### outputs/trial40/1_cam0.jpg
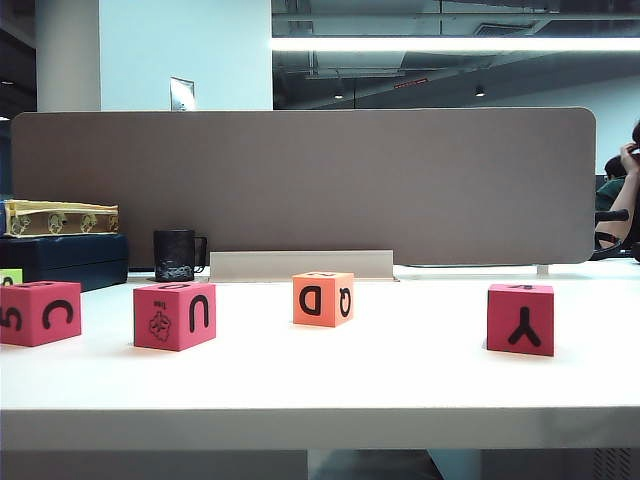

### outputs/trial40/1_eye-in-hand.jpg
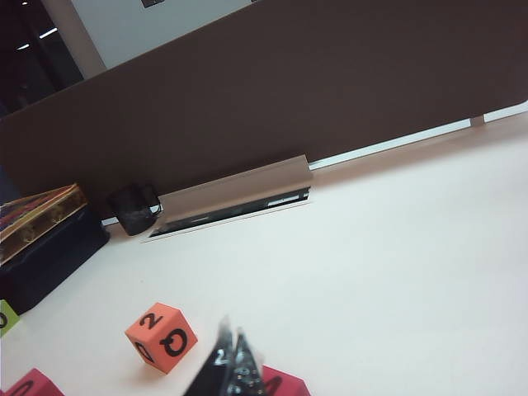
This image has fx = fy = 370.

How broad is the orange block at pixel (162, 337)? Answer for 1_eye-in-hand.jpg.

7.0 cm

